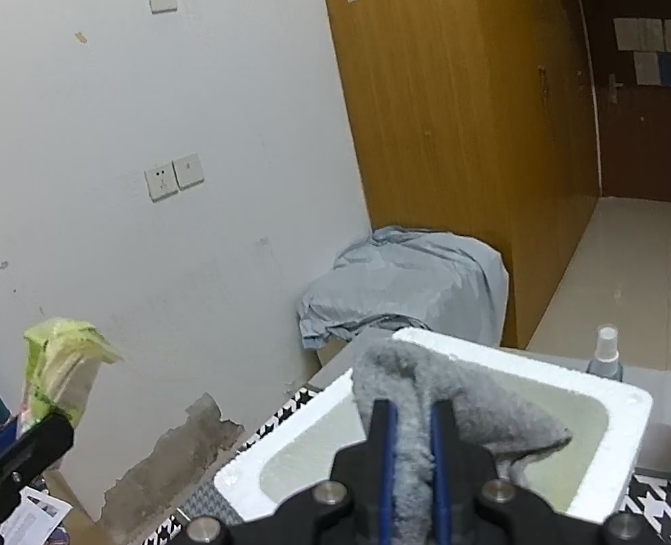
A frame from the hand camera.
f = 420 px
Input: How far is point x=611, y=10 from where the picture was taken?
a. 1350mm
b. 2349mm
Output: b.
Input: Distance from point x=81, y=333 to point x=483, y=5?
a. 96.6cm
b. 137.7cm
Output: b.
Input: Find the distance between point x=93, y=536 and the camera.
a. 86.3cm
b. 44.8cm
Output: a.
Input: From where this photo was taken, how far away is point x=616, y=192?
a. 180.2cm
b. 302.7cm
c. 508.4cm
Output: b.
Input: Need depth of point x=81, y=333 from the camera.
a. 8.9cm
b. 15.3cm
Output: b.
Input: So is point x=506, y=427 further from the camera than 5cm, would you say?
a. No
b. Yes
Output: b.
